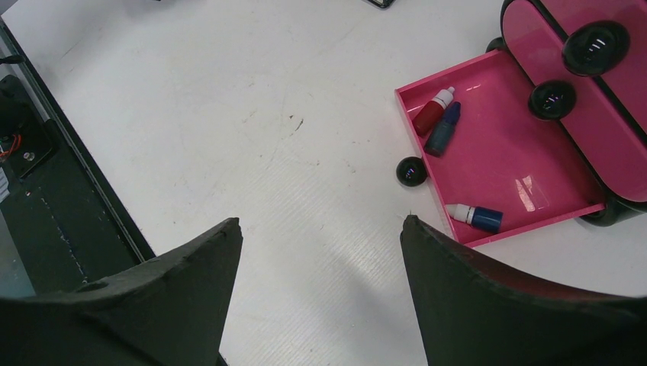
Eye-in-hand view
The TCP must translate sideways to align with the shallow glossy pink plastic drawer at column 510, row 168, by 18.2 centimetres to the right.
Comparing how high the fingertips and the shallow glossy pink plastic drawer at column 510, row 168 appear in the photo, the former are lower.
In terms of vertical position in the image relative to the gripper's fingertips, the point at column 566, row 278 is further down.
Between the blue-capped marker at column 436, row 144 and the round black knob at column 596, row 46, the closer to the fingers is the round black knob.
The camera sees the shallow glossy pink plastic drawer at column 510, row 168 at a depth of 31.8 centimetres.
